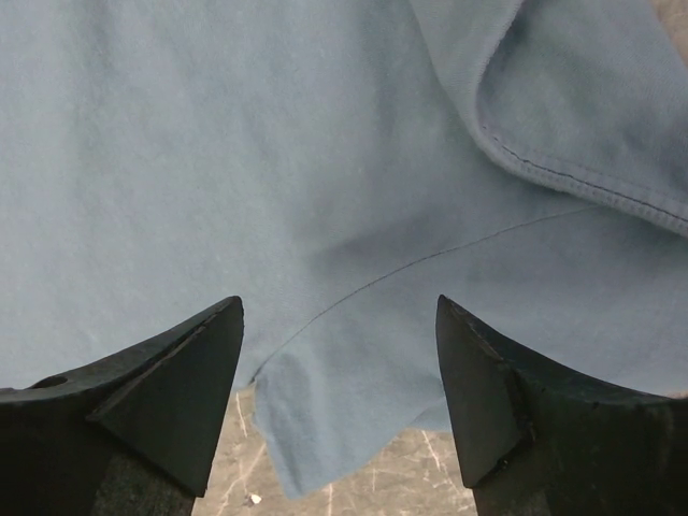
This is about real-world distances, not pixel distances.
point-to-point distance pixel (442, 137)–pixel (425, 25)	3.9 cm
pixel (425, 25) depth	14.7 cm
pixel (485, 344) range from camera	9.9 cm
Euclidean distance pixel (442, 335) to pixel (514, 353)	4.6 cm
pixel (485, 344) → pixel (74, 284) length	21.1 cm
estimated depth of pixel (334, 170)	17.1 cm
pixel (74, 284) camera depth	21.6 cm
